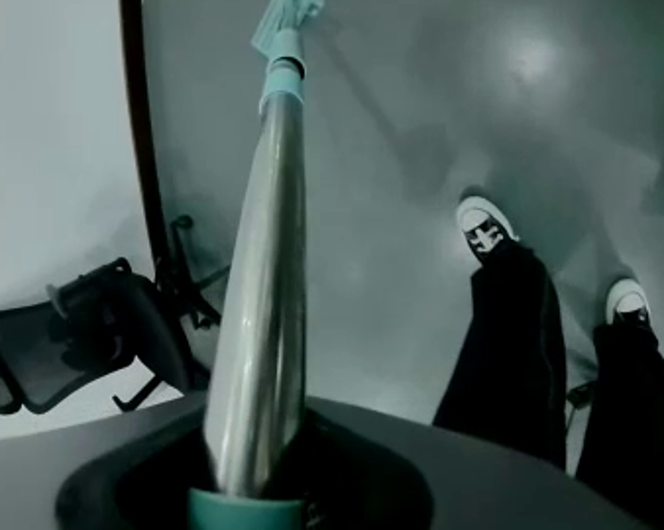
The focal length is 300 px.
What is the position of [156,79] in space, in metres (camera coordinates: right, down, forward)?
(-0.548, -0.610, 0.739)

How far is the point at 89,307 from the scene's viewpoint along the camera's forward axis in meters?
0.816

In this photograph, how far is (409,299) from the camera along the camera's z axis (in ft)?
2.414

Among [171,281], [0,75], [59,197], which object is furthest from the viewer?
[171,281]

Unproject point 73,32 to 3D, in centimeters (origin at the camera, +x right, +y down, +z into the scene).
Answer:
(-72.0, -69.0, 49.8)

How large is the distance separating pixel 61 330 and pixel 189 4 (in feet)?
3.652

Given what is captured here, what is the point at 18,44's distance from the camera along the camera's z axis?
1.261 ft

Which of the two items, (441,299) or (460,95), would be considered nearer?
(460,95)

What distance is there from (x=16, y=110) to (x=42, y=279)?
1.860ft

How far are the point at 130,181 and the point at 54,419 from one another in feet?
3.436

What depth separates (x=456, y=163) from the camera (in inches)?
21.56

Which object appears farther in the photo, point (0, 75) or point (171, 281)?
point (171, 281)

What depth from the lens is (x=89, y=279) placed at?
28.00 inches

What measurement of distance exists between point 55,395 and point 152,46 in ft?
4.124

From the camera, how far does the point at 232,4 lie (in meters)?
0.532

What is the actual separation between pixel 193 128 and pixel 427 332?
87.5cm

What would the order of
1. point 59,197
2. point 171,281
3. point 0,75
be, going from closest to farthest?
1. point 0,75
2. point 59,197
3. point 171,281

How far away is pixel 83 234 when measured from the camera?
2.598 ft

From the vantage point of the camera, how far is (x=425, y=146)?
55.6 cm

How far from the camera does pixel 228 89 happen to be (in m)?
0.661

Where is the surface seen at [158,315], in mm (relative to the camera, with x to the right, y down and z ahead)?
(-490, 154, 751)

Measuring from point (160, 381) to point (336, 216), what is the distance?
0.776 meters

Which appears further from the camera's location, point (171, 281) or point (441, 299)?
point (171, 281)
